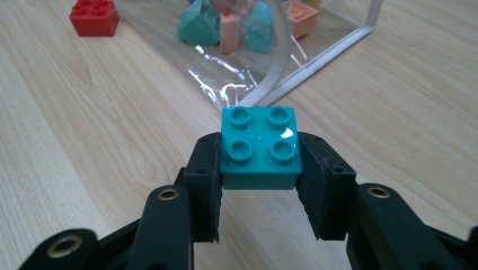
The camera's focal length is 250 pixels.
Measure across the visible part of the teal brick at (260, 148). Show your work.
Actual size ≈ 3.2 cm
Edges: (260, 108), (260, 188)
Apparent size = 188 - 108 = 80 px
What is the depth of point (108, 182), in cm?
15.1
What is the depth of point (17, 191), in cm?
14.4
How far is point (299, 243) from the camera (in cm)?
13.8
